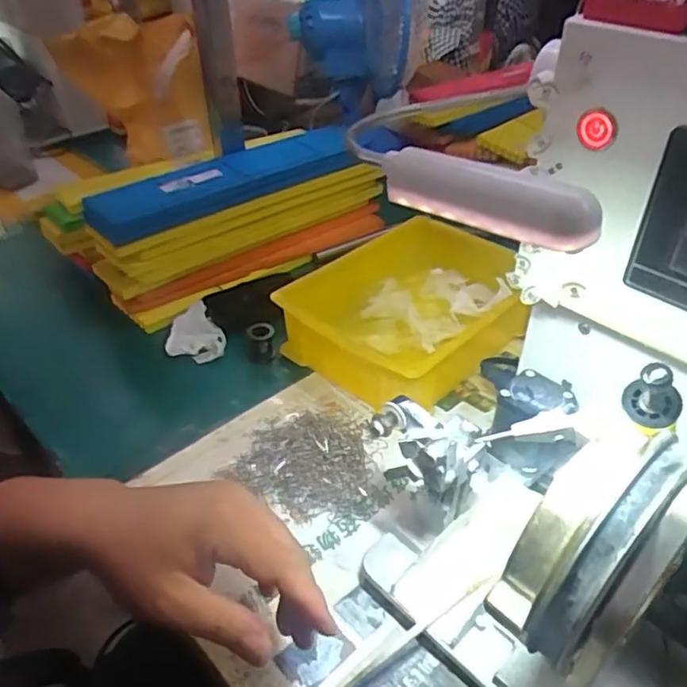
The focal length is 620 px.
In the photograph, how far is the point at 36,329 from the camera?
0.65 metres

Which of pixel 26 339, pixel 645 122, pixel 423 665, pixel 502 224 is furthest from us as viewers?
pixel 26 339

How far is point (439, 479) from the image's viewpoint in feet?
1.20

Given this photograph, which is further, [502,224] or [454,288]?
[454,288]

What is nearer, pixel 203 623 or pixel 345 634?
pixel 203 623

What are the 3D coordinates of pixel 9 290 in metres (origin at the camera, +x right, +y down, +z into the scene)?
(-0.382, -0.060, 0.708)

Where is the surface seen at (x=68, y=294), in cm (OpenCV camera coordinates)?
(-31.9, -5.7, 71.7)

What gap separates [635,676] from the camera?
0.37 m

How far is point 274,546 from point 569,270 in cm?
23.0

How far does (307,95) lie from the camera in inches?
40.84

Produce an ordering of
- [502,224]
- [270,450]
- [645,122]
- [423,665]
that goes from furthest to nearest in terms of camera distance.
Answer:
[270,450] > [423,665] > [645,122] > [502,224]

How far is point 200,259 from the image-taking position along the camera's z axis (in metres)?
0.67

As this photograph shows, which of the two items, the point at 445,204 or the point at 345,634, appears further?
the point at 345,634

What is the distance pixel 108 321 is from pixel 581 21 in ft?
1.81

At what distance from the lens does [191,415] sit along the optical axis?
1.881 feet

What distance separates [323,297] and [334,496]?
22.8cm

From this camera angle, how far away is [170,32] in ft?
2.74

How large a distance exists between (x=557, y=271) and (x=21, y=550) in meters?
0.35

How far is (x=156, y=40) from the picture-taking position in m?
0.84

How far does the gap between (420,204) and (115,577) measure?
0.811 feet

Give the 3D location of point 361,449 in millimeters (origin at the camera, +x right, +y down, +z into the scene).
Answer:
(15, 90, 526)

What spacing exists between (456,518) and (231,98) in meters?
0.96

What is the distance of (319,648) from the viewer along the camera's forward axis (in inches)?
15.71
